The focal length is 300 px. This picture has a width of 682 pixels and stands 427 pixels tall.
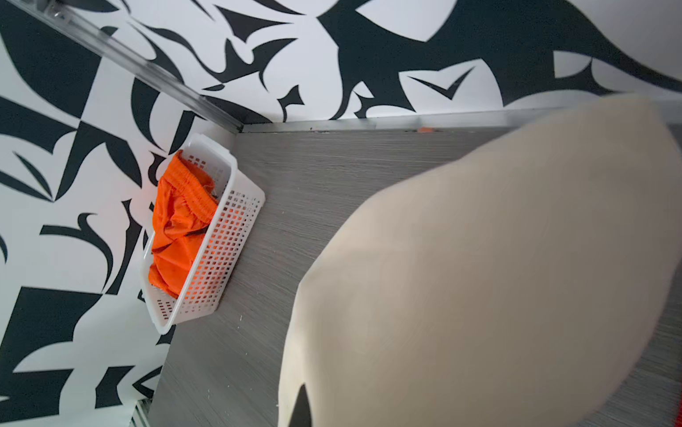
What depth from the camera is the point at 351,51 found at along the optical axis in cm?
40.4

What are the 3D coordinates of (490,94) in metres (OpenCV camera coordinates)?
(0.182, -0.135, 0.381)

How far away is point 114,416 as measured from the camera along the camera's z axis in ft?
2.285

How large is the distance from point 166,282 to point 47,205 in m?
0.258

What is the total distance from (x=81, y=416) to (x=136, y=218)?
452mm

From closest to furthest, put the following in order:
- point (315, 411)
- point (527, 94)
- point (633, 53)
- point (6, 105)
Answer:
point (315, 411) → point (633, 53) → point (527, 94) → point (6, 105)

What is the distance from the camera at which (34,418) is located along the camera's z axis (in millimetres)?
584

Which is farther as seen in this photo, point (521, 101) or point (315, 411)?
point (521, 101)

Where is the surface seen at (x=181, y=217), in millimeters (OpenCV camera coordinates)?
(-339, 11, 623)

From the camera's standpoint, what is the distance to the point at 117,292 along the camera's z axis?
675 mm

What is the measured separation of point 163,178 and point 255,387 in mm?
442

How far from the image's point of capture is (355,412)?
74 mm

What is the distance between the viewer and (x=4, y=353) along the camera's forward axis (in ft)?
1.777

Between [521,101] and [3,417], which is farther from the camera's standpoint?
[3,417]

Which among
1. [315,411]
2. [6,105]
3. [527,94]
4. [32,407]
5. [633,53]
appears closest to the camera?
[315,411]

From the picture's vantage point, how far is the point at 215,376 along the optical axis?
0.570 meters

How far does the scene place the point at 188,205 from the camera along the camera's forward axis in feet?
2.064

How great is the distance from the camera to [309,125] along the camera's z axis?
0.631 m

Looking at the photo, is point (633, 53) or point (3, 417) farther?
point (3, 417)

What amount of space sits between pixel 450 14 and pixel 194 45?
0.424 metres

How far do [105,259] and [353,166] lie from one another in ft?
1.955

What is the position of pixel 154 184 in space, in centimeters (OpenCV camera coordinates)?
(-44.8, -6.2, 70.7)

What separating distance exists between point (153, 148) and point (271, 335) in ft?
1.650
